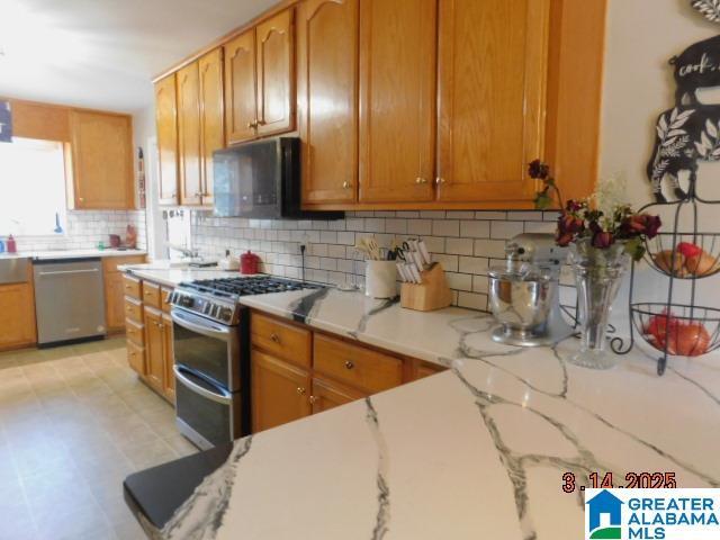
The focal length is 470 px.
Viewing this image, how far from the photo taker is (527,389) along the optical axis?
114 cm

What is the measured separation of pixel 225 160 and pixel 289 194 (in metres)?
0.67

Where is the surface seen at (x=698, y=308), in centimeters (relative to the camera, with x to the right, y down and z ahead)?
(100, 12, 139)

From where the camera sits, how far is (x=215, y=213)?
2.98 meters

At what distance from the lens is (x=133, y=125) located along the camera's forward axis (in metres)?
5.30

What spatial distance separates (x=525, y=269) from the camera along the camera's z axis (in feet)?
5.10

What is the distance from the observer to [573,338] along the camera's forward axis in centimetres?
161

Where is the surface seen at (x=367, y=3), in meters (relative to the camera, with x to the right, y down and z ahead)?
(0.03, -1.13, 1.98)

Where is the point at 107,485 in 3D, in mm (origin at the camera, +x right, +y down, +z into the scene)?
(-1247, 1064, 2307)

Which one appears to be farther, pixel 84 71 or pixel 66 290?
pixel 66 290

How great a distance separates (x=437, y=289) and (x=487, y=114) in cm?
76

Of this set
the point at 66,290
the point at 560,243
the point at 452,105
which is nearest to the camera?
the point at 560,243

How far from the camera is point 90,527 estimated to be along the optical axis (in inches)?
78.9

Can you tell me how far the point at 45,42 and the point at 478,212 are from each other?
9.80 ft

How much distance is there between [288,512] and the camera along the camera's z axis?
657mm

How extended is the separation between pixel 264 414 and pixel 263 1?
2.09m

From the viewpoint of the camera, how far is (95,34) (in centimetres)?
288

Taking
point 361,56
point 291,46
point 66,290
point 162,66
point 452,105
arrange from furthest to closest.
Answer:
point 66,290 > point 162,66 > point 291,46 > point 361,56 > point 452,105

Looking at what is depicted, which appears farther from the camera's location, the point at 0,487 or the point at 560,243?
the point at 0,487

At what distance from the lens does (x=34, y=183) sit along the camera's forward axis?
16.2 ft

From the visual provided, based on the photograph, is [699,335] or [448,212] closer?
[699,335]

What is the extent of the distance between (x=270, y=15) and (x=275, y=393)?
1.97 meters

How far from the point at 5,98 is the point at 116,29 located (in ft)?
8.41
